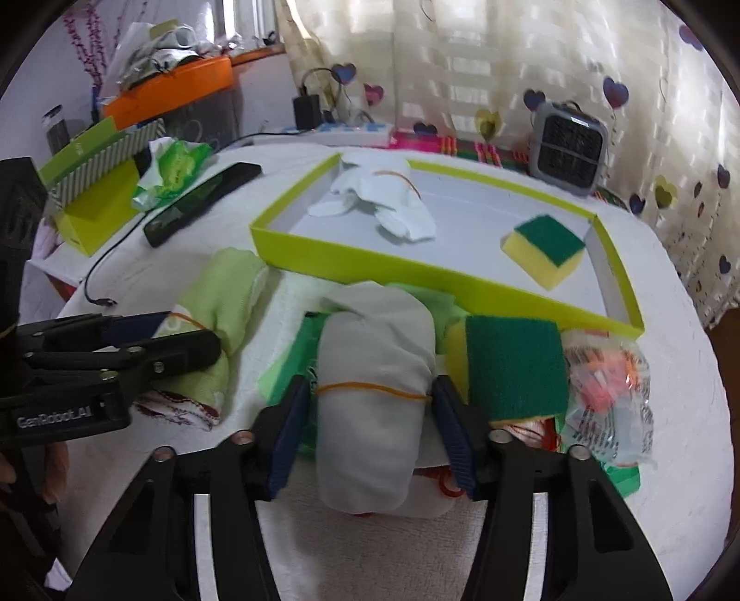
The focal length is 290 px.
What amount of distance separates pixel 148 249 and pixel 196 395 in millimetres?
233

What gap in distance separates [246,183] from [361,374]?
294mm

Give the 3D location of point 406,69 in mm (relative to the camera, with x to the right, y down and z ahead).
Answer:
(67, -416, 356)

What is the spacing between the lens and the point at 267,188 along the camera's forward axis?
0.285 meters

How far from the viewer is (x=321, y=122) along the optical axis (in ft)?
1.453

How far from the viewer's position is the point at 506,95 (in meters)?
0.345

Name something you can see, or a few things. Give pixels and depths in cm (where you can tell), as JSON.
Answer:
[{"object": "orange packet", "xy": [606, 383], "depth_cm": 9.9}, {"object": "rubber band", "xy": [374, 387]}]

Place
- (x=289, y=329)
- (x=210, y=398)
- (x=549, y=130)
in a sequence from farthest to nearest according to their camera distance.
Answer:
(x=549, y=130) → (x=289, y=329) → (x=210, y=398)

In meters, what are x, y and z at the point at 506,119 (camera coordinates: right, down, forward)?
(0.247, -0.342, 0.380)

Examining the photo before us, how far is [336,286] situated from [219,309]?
8.0 centimetres

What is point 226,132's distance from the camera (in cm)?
49.0

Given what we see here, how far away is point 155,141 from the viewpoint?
0.938 feet

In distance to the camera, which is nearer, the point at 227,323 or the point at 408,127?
the point at 227,323

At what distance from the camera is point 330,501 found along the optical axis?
83 mm

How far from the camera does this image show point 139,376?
3.10 inches

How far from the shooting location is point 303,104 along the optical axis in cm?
38.7

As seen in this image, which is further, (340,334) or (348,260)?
(348,260)

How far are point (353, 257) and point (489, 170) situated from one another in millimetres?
298
